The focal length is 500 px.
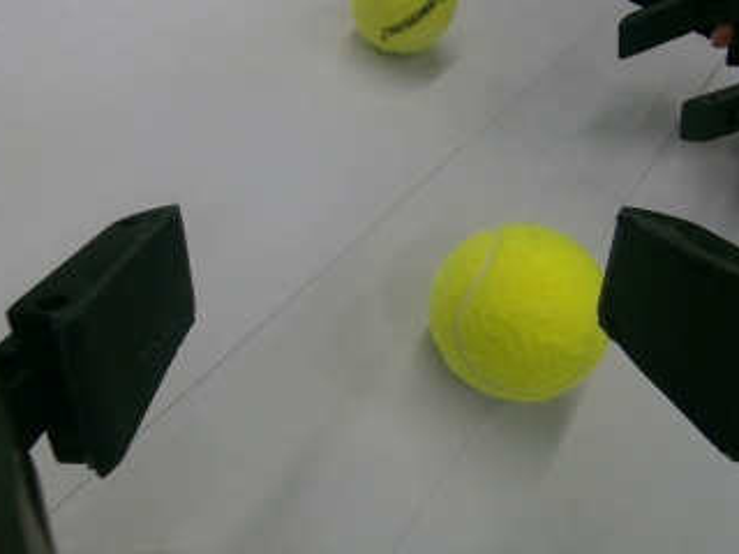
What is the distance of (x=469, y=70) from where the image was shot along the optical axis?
338mm

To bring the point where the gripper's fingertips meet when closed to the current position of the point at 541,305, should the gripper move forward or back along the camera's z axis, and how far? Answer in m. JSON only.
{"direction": "forward", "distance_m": 0.054}

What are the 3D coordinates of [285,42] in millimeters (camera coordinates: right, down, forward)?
(-54, -149, 318)

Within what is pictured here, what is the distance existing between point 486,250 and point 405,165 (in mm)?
113

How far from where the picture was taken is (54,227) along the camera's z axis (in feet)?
0.700

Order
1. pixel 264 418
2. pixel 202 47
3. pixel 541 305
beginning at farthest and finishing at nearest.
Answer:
1. pixel 202 47
2. pixel 264 418
3. pixel 541 305

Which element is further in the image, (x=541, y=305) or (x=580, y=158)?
(x=580, y=158)

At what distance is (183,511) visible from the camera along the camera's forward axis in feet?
0.536

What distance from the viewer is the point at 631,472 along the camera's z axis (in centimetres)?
20.1

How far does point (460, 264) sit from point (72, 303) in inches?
5.35

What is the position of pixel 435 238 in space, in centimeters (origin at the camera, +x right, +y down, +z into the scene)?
(3.3, -1.9, 25.0)

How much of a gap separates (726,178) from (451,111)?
18.5cm

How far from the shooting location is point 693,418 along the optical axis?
79 millimetres

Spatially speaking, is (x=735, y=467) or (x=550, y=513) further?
(x=735, y=467)

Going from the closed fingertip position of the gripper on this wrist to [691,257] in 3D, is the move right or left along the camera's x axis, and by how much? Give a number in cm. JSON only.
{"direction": "right", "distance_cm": 4.7}

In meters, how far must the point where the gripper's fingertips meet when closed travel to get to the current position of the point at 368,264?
0.126

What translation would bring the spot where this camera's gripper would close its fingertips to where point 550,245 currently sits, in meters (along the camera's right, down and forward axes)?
(0.059, -0.006, 0.065)

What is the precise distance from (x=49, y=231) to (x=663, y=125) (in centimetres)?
37.4

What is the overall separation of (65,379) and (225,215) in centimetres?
17.5

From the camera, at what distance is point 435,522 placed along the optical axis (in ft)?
0.579

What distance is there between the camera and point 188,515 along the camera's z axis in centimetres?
16.3

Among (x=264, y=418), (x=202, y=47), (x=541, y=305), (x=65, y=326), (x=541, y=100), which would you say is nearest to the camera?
(x=65, y=326)

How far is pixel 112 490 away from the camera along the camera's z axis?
6.40 inches

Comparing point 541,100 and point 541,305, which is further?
point 541,100

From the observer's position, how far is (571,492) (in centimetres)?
19.2

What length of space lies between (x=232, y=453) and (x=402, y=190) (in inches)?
6.08

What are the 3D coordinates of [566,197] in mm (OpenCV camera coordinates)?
(113, -45, 286)
